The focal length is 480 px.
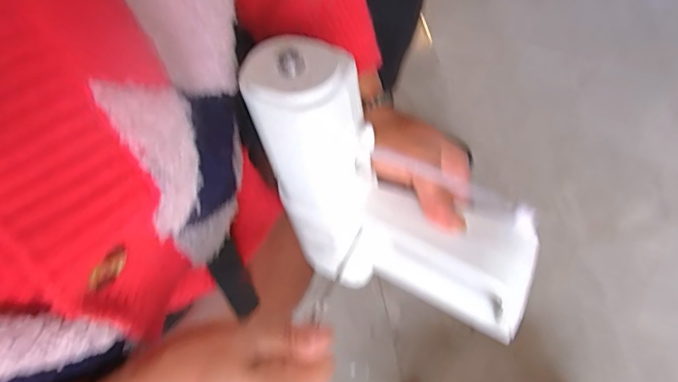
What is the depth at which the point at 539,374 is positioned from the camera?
26.44 inches

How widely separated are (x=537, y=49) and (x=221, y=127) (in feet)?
2.39

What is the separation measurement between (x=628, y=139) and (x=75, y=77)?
852 millimetres

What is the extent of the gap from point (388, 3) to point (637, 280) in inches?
23.18

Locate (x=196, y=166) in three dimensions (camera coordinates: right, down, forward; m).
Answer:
(-0.073, -0.013, 0.247)

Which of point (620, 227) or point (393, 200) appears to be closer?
point (393, 200)

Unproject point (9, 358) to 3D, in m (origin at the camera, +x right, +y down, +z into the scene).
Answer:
(-0.139, 0.071, 0.204)

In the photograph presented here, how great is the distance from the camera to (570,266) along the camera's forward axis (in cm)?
73.1

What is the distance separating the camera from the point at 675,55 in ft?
2.69

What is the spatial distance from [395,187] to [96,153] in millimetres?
199

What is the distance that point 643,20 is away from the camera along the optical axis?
2.742ft

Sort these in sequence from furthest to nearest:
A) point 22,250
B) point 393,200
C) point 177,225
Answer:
point 393,200, point 177,225, point 22,250

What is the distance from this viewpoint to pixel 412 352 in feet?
2.33

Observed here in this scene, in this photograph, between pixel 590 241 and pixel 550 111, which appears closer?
pixel 590 241

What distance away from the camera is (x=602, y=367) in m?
0.68

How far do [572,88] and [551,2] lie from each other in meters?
0.17

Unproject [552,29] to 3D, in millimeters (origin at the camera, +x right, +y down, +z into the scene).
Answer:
(380, -287, 846)

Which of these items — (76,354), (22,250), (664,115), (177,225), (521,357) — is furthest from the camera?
(664,115)

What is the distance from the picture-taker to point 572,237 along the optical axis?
29.20 inches

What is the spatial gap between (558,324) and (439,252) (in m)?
0.48

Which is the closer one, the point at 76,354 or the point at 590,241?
the point at 76,354

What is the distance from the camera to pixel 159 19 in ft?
0.80

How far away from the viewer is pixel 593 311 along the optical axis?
2.323ft
